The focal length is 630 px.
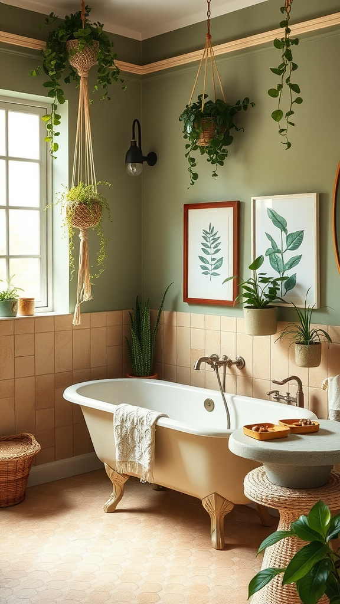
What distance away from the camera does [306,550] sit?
1276 mm

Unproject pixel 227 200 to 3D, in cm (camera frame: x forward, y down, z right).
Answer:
(400, -64, 37)

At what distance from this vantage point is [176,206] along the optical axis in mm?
4371

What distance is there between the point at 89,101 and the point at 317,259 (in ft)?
6.05

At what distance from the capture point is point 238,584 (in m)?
2.82

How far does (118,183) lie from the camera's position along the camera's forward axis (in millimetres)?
4492

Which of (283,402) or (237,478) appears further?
(283,402)

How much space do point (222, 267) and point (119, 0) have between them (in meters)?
1.77

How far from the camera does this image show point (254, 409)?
354cm

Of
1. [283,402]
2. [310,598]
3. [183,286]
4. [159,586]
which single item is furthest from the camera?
[183,286]

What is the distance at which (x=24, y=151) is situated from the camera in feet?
13.7

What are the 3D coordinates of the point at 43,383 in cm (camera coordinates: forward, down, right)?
(410, 53, -83)

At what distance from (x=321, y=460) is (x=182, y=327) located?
7.01ft

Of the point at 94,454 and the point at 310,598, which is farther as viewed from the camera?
the point at 94,454

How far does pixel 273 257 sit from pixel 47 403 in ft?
5.72

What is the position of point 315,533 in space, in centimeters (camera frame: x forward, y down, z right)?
(132, 49, 30)

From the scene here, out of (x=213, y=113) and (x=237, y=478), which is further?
(x=213, y=113)

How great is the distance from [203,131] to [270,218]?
2.18 ft

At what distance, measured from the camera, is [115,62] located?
4.34m

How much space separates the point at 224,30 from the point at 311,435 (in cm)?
263

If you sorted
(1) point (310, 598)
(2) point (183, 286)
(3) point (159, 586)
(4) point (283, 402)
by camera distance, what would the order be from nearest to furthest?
(1) point (310, 598)
(3) point (159, 586)
(4) point (283, 402)
(2) point (183, 286)

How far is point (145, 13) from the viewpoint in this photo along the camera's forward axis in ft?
13.5

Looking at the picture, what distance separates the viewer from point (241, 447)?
7.92 feet
